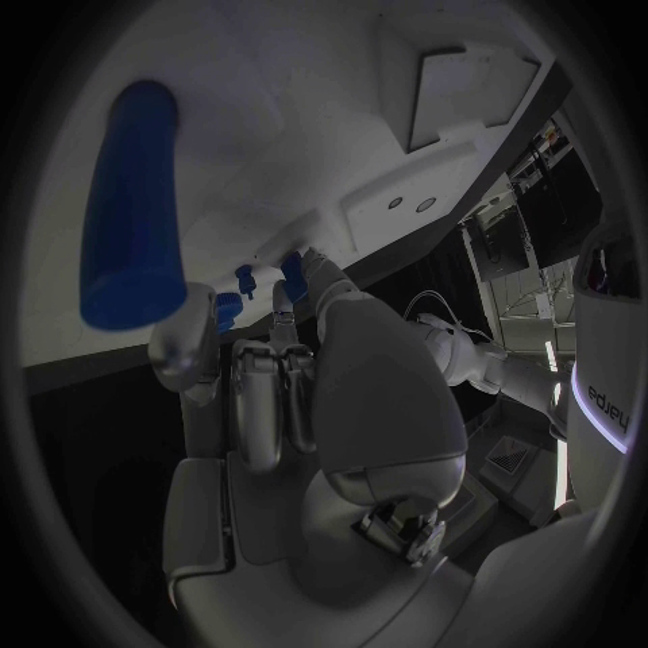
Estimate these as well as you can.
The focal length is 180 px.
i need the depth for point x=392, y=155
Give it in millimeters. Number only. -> 87
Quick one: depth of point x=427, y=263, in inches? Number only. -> 46
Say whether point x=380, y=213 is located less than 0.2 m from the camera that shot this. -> yes
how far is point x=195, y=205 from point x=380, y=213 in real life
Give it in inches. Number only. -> 5
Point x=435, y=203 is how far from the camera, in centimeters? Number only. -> 15
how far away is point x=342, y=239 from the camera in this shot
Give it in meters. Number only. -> 0.17
